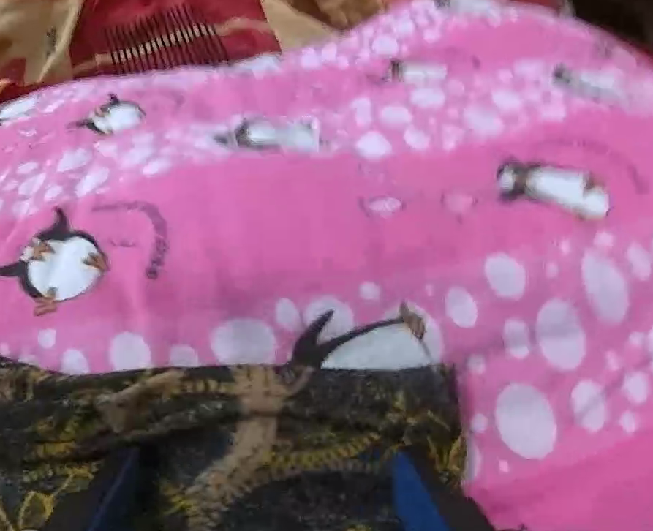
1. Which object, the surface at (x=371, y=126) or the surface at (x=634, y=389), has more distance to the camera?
The surface at (x=371, y=126)
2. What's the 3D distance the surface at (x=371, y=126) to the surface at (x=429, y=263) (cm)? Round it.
About 10 cm
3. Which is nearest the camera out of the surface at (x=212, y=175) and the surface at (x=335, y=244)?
The surface at (x=335, y=244)
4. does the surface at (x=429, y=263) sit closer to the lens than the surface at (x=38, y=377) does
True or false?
False
